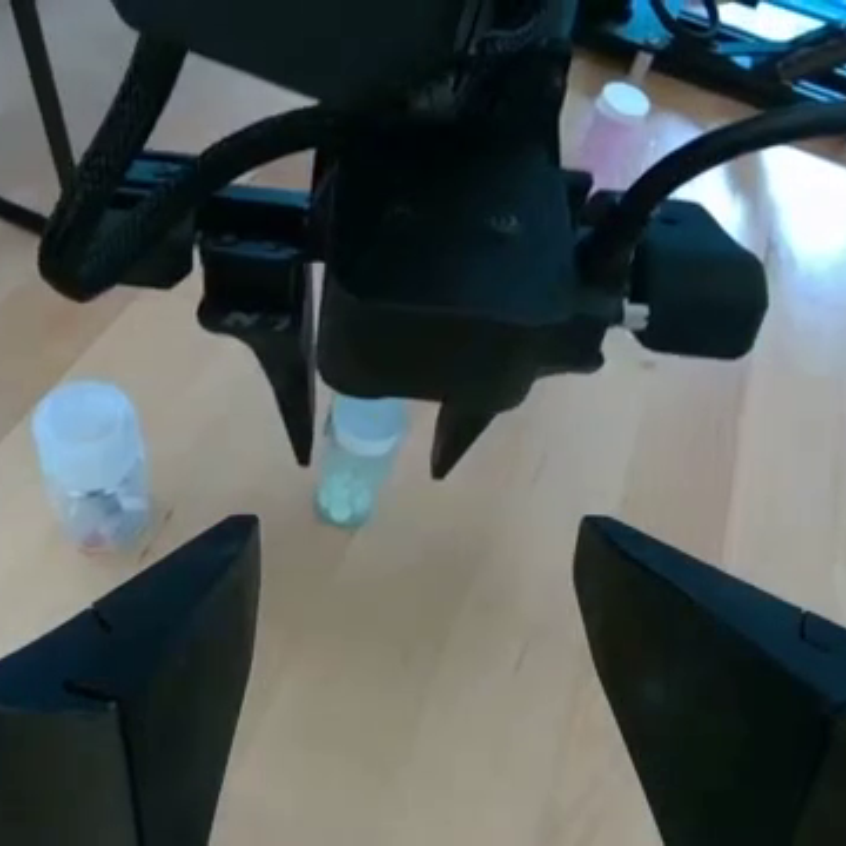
narrower than 0.76 in, the white-capped bottle?
nope

distance from camera to the white-capped bottle? [inches] Round it.
around 9 in

